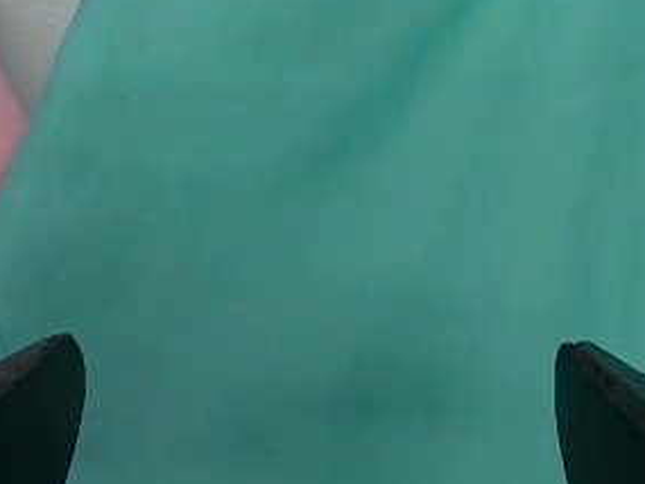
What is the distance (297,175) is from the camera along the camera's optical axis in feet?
0.80

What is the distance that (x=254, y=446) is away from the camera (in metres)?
0.23

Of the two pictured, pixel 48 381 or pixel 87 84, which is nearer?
pixel 48 381

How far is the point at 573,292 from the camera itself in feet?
0.85

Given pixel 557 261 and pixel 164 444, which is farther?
pixel 557 261

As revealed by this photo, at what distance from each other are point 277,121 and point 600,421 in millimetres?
146

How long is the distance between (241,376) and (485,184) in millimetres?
89

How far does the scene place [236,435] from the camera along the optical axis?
0.23m

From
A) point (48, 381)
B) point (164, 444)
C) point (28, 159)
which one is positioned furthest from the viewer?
point (164, 444)

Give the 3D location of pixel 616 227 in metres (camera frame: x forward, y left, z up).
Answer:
(0.265, -0.088, 0.004)

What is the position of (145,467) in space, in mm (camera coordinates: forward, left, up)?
(225, 44, -57)

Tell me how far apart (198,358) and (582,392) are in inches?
4.87

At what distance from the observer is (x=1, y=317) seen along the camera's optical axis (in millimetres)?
216

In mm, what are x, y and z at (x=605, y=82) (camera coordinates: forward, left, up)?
(271, -87, 49)

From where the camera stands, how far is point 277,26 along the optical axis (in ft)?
0.81

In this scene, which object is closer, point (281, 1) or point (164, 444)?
point (164, 444)

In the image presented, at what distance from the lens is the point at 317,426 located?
23.6cm

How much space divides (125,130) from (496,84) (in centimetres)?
10.8

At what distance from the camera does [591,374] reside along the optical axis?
126mm

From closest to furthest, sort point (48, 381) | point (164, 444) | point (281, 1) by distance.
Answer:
point (48, 381)
point (164, 444)
point (281, 1)

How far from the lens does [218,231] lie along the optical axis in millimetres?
237

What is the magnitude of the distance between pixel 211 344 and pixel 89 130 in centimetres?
6.4

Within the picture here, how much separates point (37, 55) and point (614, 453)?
0.586ft
